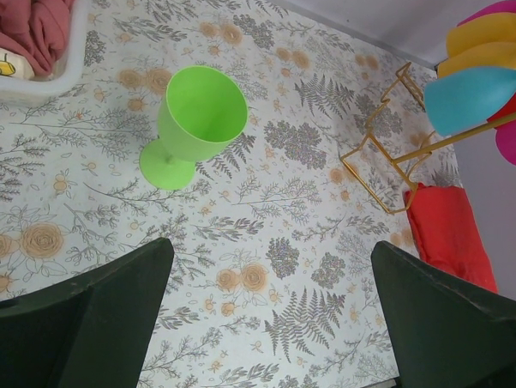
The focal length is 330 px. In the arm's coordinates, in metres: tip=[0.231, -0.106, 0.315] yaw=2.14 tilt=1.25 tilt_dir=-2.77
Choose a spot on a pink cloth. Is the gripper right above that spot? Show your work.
Pink cloth: at (35, 20)
Spot straight below the gripper: (143, 288)
Gap right in the picture ≈ -0.144 m
Gap up in the picture ≈ 0.235 m
Picture right, in the arm's axes = (cos(yaw), sin(yaw)) = (cos(2.14), sin(2.14)) = (-0.539, 0.842)
Picture up, in the arm's axes = (-sin(yaw), cos(yaw)) = (-0.842, -0.539)
Move = gap right * picture right + gap up * picture up = -0.144 * (-0.539, 0.842) + 0.235 * (-0.842, -0.539) = (-0.120, -0.248) m
Goal = tip + move = (0.231, -0.106) + (-0.120, -0.248) = (0.111, -0.354) m
Distance to move = sqrt((-0.120)^2 + (-0.248)^2) = 0.276 m
Lined up (within 0.02 m)? 0.276 >= 0.02, so no
